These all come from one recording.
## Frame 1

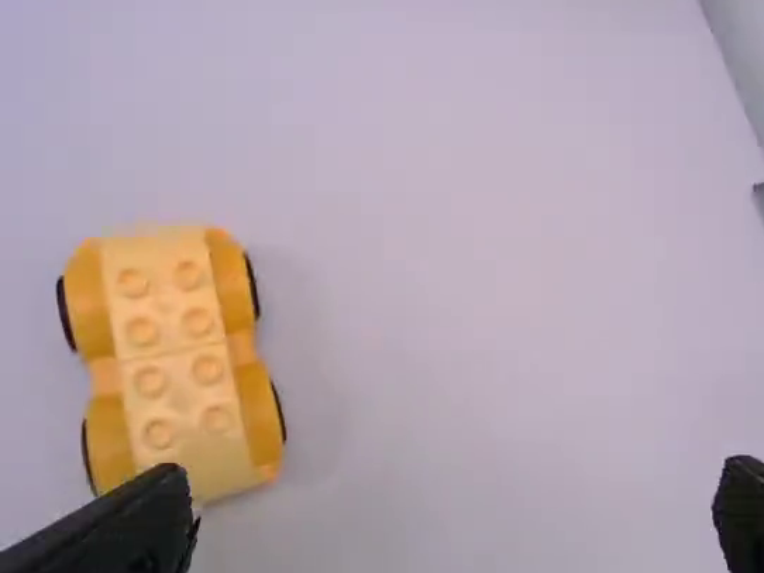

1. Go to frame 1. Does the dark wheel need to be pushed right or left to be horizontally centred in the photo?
Right
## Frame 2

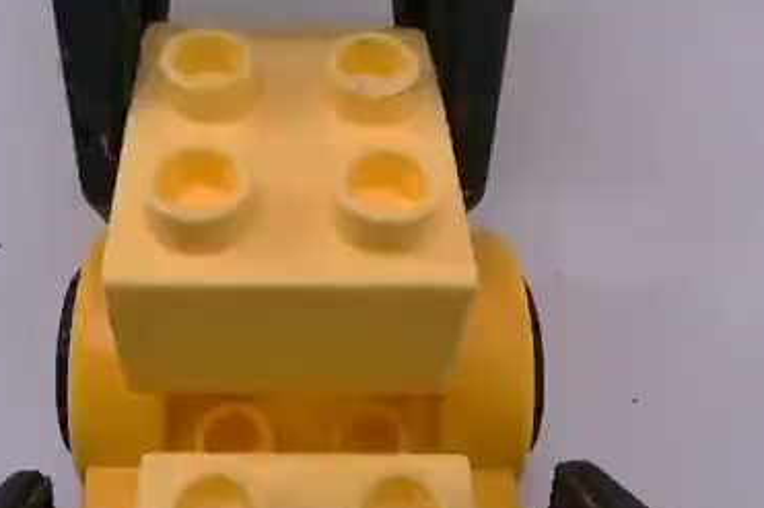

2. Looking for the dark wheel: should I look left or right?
Left
